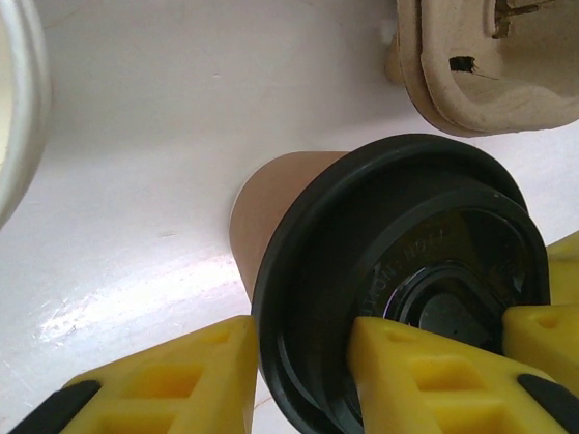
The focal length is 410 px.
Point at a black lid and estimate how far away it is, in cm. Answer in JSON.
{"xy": [403, 248], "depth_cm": 8.9}
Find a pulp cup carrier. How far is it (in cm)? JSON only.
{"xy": [507, 31], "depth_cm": 19.5}
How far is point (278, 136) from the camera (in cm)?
18.2
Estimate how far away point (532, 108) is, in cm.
15.9
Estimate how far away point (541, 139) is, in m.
0.247
